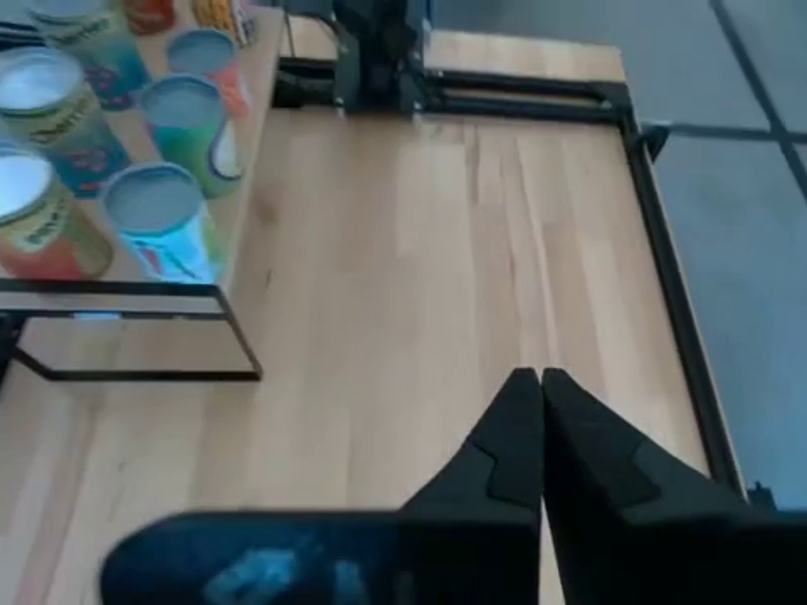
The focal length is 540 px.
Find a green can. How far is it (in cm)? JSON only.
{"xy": [192, 126], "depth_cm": 42.2}
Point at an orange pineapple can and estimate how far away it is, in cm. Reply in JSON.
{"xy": [4, 195], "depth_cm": 34.7}
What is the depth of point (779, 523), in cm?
3.4
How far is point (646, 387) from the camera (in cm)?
62.2
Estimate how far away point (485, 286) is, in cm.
66.0
